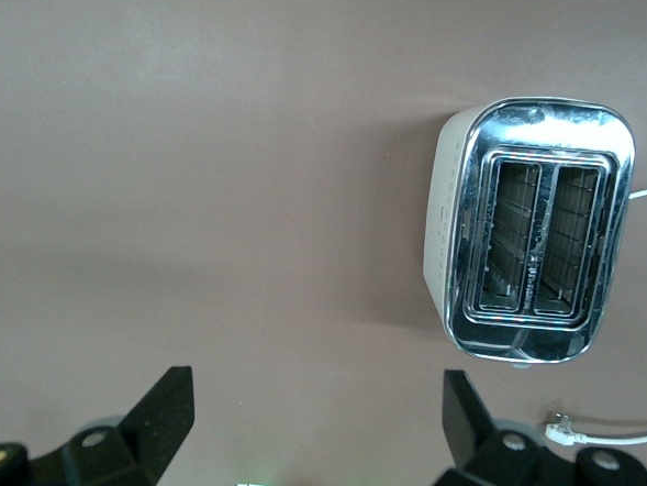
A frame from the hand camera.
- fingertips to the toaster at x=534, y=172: 304 millimeters
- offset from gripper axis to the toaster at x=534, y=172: right: 181 millimeters and up: 81 millimeters
